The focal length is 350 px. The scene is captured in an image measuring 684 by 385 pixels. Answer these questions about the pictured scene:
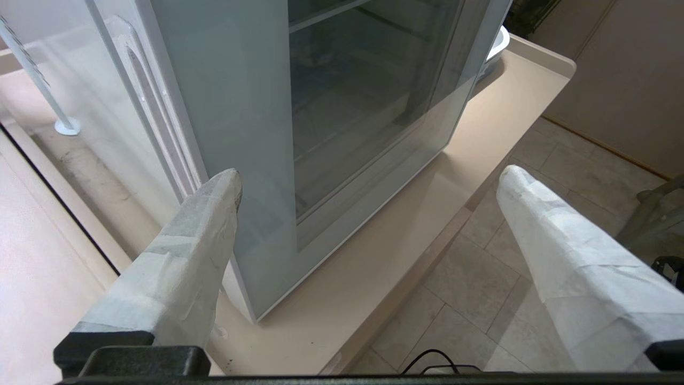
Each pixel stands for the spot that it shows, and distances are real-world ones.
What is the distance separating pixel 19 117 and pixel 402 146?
0.572 metres

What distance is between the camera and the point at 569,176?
6.041ft

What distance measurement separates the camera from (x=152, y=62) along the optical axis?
0.411ft

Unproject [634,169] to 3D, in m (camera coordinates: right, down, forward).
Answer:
(1.634, -0.158, 1.945)

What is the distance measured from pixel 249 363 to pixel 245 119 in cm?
27.0

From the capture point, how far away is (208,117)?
15.4cm

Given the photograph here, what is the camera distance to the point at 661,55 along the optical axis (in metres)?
1.609

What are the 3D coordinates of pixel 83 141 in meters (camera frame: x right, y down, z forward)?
(-0.381, -0.082, 0.502)

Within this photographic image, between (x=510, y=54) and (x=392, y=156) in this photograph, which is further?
(x=510, y=54)

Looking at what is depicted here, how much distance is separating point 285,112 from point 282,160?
35 millimetres

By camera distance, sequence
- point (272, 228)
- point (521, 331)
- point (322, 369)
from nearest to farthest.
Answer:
1. point (272, 228)
2. point (322, 369)
3. point (521, 331)

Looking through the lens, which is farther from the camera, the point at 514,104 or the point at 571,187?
the point at 571,187

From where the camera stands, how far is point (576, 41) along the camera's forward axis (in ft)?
5.833

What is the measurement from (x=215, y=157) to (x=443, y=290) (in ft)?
4.449

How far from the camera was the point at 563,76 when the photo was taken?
732 millimetres

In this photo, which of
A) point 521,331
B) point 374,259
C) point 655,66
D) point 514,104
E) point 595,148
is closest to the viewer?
point 374,259

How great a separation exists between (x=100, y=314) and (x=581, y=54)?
2.278m

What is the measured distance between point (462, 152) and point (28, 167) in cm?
61.3

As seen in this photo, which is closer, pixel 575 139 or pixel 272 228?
pixel 272 228

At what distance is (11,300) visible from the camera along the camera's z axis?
357mm

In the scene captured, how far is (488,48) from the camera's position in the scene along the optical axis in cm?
40.3

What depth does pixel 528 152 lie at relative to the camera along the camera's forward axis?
1.906 m

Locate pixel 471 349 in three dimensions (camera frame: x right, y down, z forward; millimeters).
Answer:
(467, 555, 1267)
